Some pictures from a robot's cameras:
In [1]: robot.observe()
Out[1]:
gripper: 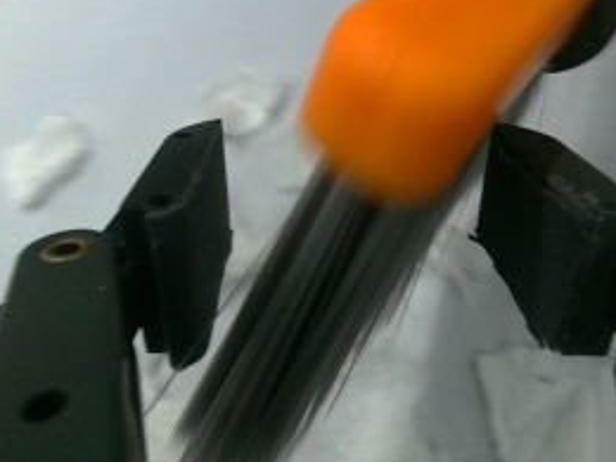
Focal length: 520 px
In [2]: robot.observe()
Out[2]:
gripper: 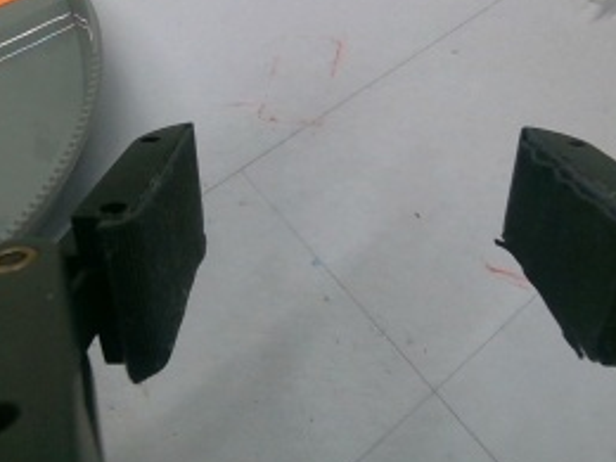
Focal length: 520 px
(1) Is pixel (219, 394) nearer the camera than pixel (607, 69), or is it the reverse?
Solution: Pixel (219, 394)
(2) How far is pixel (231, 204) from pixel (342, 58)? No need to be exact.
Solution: 75 millimetres
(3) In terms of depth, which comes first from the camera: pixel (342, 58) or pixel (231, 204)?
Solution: Pixel (231, 204)
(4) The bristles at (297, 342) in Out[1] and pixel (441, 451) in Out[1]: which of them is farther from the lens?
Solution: Pixel (441, 451) in Out[1]
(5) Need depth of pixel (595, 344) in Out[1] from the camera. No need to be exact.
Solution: 86 millimetres
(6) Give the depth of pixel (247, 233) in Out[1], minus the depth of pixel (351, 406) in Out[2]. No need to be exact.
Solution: 88 millimetres
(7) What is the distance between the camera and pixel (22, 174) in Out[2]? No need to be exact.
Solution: 179 millimetres
